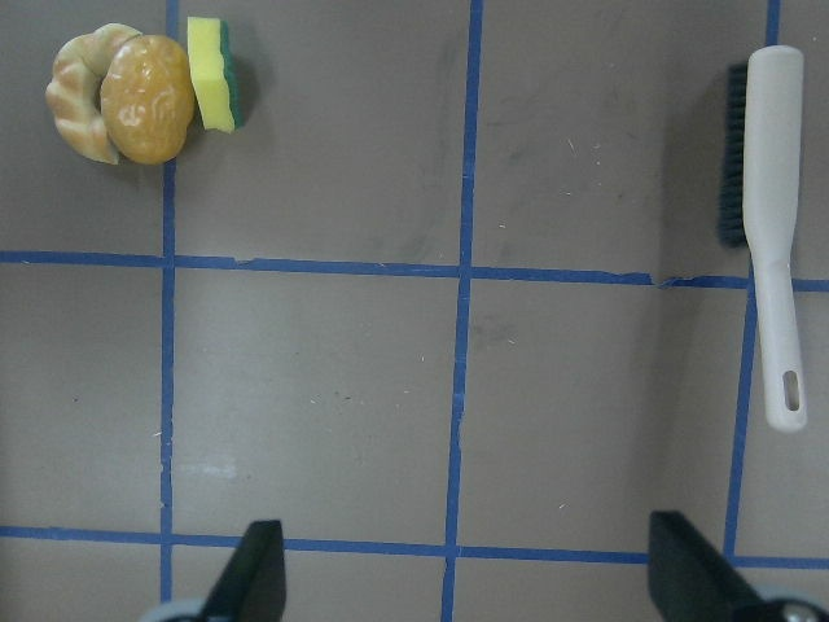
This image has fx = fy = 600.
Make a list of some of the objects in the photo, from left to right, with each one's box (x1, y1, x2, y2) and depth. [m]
1. brown bread roll: [100, 35, 194, 165], 0.438 m
2. yellow green sponge: [188, 17, 242, 132], 0.432 m
3. white brush: [742, 45, 807, 432], 0.426 m

